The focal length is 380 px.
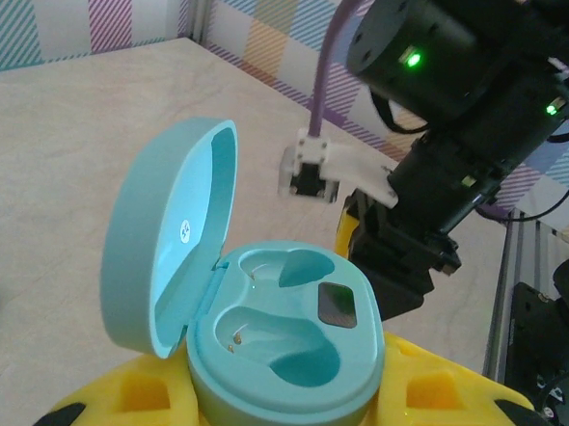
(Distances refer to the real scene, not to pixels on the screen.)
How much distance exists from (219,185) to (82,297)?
0.921 ft

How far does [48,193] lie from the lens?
0.391 metres

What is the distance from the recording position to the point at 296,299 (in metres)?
0.084

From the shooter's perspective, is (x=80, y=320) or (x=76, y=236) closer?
(x=80, y=320)

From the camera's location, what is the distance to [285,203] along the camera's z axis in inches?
19.40

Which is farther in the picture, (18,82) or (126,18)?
(126,18)

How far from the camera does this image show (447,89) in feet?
0.632

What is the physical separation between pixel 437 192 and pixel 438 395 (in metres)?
0.185

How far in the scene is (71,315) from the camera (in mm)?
309

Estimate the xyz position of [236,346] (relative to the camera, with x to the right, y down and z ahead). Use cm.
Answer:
(-0.9, 2.6, 7.4)

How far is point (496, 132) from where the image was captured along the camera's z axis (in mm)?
211

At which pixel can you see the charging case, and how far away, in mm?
(285,346), 75 mm

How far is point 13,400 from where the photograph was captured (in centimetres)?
25.6

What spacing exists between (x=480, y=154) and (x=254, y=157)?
0.366 metres

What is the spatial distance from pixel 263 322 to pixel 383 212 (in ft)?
0.566

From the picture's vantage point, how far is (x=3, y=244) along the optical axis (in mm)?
335

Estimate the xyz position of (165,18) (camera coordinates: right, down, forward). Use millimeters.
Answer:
(-236, -384, 748)
